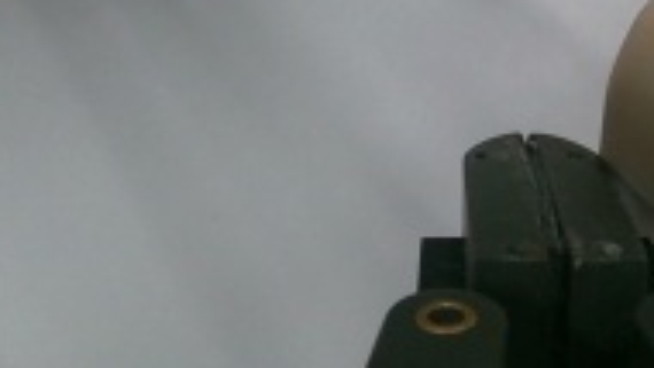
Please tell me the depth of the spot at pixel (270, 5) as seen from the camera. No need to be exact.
Looks like 8 in.
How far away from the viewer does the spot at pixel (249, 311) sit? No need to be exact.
Maybe 6 in.
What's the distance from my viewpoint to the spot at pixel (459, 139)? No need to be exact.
7 in or so.
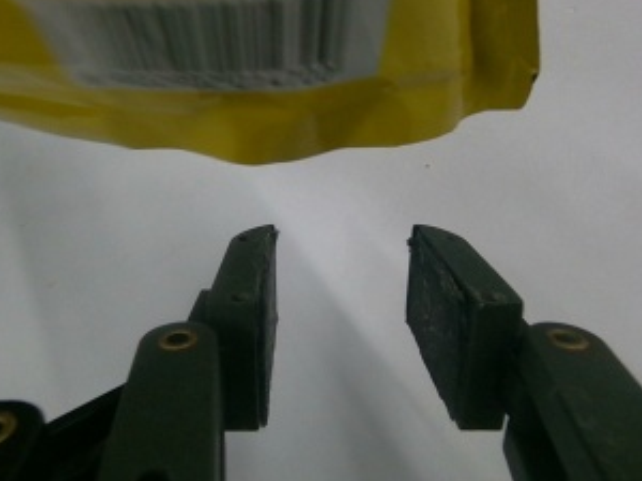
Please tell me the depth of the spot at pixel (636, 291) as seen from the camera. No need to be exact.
Looks like 6 in.
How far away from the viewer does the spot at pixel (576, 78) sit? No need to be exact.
Maybe 8 in.
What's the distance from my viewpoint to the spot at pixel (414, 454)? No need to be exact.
5 in or so.
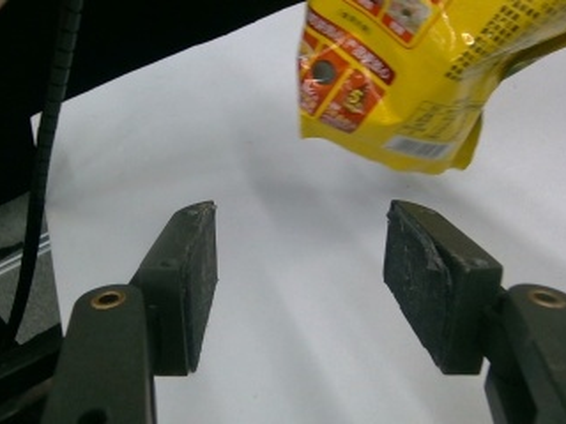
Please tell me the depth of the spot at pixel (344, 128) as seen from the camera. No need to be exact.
Looks like 7 in.
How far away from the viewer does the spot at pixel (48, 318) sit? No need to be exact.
Maybe 40 in.
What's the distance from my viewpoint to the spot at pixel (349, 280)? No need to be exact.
8 in or so.
